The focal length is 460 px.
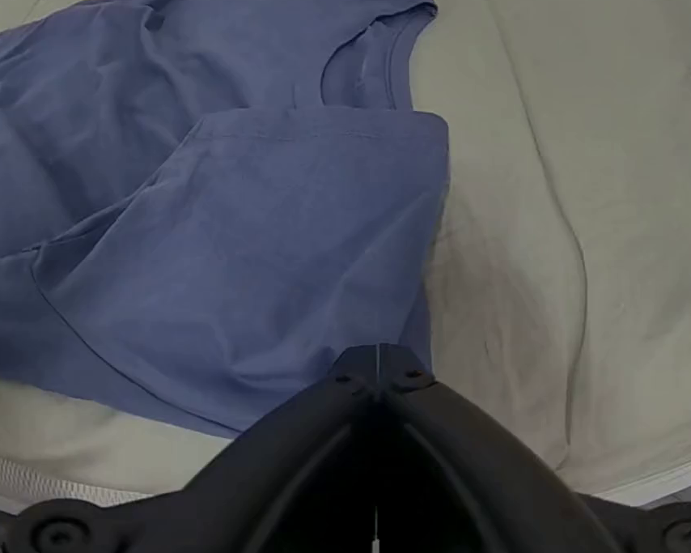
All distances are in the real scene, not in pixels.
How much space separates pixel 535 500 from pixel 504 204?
189 millimetres

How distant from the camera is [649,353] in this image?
177mm

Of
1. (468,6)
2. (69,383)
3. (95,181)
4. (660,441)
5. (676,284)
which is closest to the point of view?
(660,441)

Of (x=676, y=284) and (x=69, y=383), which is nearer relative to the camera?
(x=676, y=284)

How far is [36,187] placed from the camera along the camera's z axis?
0.279 meters

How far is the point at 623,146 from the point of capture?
227mm

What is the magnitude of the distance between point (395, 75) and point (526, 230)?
141 mm

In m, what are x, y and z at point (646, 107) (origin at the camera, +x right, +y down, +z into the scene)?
(0.192, -0.098, 0.235)

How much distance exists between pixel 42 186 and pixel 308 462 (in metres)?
0.301

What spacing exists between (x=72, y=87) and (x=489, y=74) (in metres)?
0.340

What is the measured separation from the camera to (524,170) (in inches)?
9.23

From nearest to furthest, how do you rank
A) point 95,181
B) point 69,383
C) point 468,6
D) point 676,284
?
point 676,284 → point 69,383 → point 95,181 → point 468,6

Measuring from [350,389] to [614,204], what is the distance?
19.1 centimetres

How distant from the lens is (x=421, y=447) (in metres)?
0.080

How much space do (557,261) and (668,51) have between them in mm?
208

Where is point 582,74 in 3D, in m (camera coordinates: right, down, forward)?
(0.160, -0.129, 0.258)

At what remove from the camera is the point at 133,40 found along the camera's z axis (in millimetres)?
343

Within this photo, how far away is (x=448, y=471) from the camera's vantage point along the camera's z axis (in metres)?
0.072

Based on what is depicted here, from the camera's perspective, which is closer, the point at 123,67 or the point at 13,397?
the point at 13,397

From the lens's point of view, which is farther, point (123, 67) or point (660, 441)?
point (123, 67)

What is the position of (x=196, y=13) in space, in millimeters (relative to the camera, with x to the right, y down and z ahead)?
(-142, -231, 356)

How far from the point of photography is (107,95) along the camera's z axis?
0.308 meters

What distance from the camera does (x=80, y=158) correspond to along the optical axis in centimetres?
28.9
